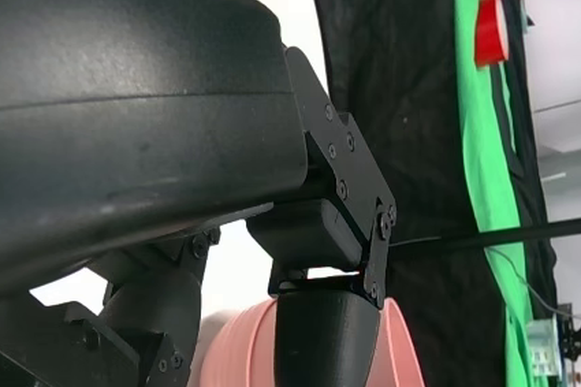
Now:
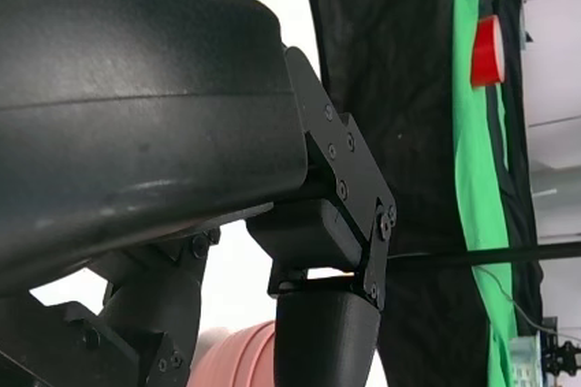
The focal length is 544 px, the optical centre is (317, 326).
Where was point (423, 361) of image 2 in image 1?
[438, 348]
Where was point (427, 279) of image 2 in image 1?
[439, 264]
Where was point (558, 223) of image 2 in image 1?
[568, 206]
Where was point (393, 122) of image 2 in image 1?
[397, 106]
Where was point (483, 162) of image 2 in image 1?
[491, 142]
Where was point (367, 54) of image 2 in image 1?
[368, 39]
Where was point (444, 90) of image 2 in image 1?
[449, 71]
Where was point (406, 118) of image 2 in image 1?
[411, 101]
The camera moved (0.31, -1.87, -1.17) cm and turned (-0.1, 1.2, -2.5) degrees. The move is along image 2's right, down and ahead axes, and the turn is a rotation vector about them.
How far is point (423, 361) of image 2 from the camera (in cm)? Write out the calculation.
In image 1: (438, 348)
Lens distortion: small
With the camera's turn undone = (438, 348) rotated by (0.1, -1.2, 2.5) degrees = (425, 352)
Disparity in y = 352 − 361 = -9 px, too small to triangulate
Depth ≈ 101.9 cm
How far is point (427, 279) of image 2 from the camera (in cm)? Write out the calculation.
In image 1: (439, 264)
Lens distortion: small
With the camera's turn undone = (439, 264) rotated by (0.1, -1.2, 2.5) degrees = (430, 268)
Disparity in y = 268 − 279 = -11 px
Pixels from centre = 268 − 326 = -58 px
Depth = (focal length × move down − pixels from centre × move ahead) / disparity = (544 × (-1.87) − (-58) × (-1.17)) / (-11) = (-1017.28 − 67.86) / (-11) = -1085.14 / (-11) = 98.6 cm
